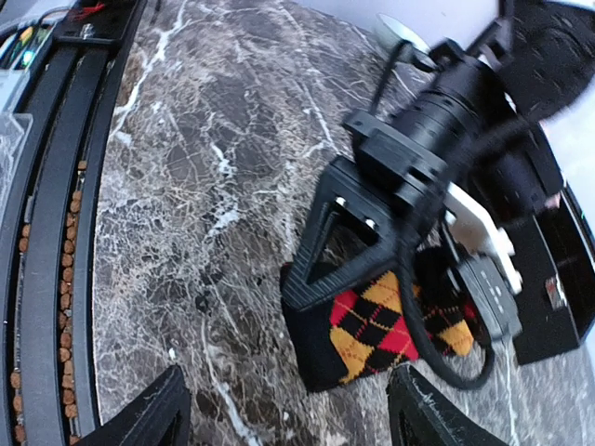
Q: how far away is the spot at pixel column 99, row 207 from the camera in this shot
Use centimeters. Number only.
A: 16.6
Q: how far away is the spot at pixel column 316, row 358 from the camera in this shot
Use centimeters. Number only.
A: 16.9
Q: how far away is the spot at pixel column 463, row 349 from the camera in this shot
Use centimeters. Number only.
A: 21.8
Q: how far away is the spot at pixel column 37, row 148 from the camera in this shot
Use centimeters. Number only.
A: 16.0
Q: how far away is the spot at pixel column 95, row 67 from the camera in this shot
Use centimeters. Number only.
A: 21.1
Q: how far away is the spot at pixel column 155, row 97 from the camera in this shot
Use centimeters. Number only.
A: 22.5
